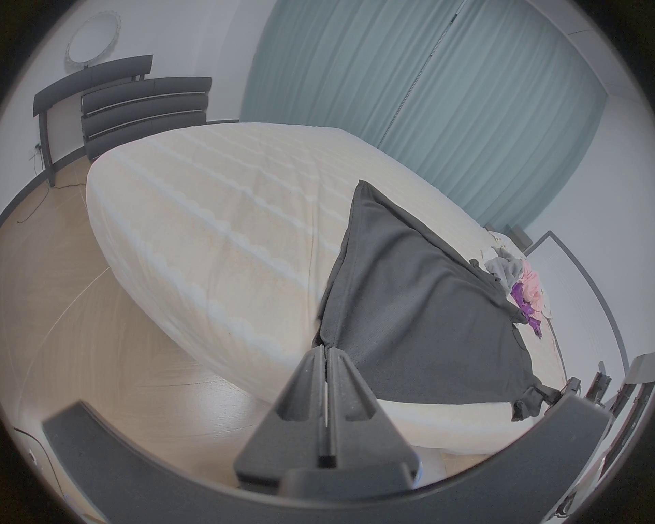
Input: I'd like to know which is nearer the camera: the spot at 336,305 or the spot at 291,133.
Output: spot at 336,305
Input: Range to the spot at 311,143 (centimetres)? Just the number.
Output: 54.9
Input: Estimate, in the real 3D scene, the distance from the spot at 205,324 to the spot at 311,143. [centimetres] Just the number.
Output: 63.0
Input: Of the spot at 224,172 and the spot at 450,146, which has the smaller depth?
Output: spot at 224,172
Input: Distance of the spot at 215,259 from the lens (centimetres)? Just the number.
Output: 15.7
